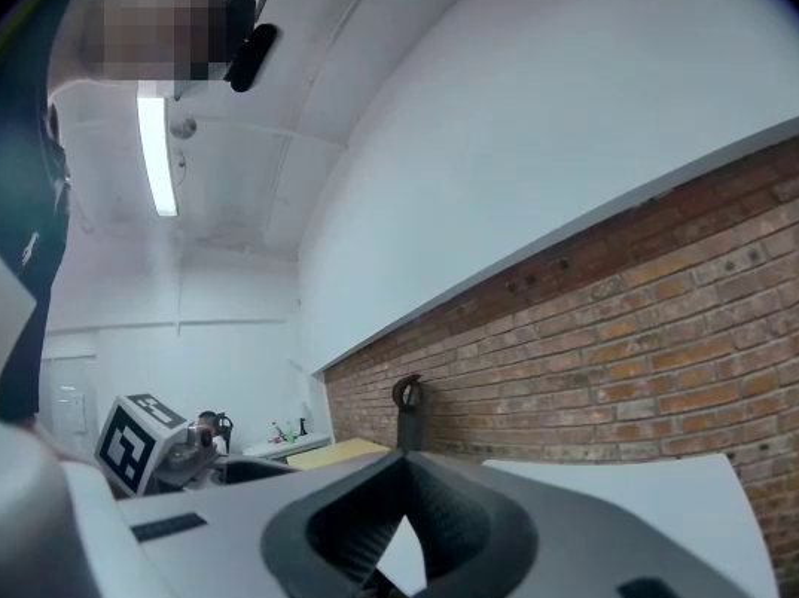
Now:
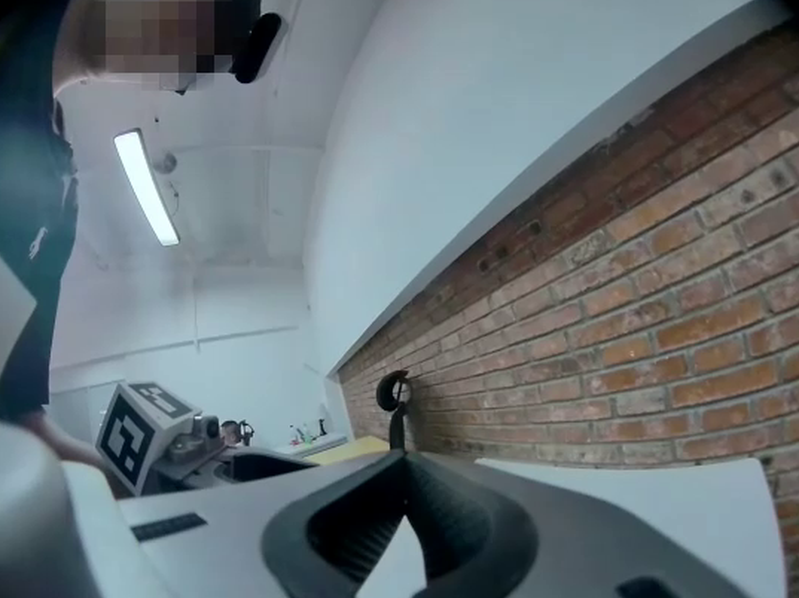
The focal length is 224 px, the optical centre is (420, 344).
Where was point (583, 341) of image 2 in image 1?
[594, 360]
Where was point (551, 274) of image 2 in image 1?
[573, 303]
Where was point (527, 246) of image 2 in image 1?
[555, 277]
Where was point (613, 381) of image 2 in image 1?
[615, 393]
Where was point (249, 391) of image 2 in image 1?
[229, 382]
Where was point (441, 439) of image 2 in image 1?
[444, 442]
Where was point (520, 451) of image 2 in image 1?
[528, 452]
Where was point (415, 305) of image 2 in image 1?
[433, 314]
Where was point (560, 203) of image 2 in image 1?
[587, 248]
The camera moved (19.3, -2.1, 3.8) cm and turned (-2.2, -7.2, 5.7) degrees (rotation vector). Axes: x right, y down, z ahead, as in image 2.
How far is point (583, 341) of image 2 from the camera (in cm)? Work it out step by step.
Same point in image 1: (594, 360)
Lens distortion: too large to triangulate
Estimated depth: about 44.3 cm
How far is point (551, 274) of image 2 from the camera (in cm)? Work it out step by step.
Same point in image 1: (573, 303)
Lens distortion: too large to triangulate
Estimated depth: about 48.5 cm
